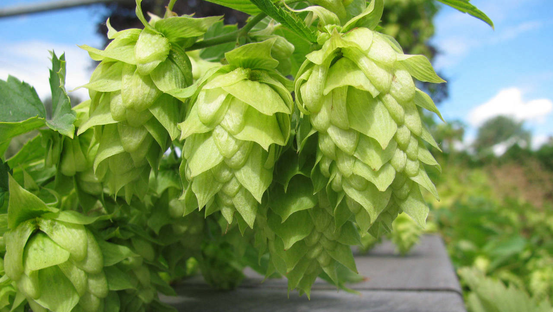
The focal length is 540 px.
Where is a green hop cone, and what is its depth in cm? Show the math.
Position in the image: (370, 125)
Edges: (347, 32), (390, 229)
Size in pixels = sqrt((390 - 347)**2 + (229 - 32)**2) = 202 px
True size ~ 5.0 cm
Distance from the camera = focal length * true size / size in pixels = 540 * 5.0 / 202 = 13.4 cm
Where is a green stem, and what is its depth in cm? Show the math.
Position in the image: (228, 35)
Edges: (186, 50), (266, 15)
Size in pixels = sqrt((266 - 186)**2 + (50 - 15)**2) = 87 px
True size ~ 2.7 cm
Distance from the camera = focal length * true size / size in pixels = 540 * 2.7 / 87 = 16.8 cm
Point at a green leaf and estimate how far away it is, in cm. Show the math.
Position in the image: (60, 100)
Edges: (52, 51), (65, 135)
Size in pixels = sqrt((65 - 52)**2 + (135 - 51)**2) = 85 px
True size ~ 2.6 cm
Distance from the camera = focal length * true size / size in pixels = 540 * 2.6 / 85 = 16.5 cm
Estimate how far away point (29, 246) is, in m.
0.151
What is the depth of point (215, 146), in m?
0.135
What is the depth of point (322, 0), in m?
0.154
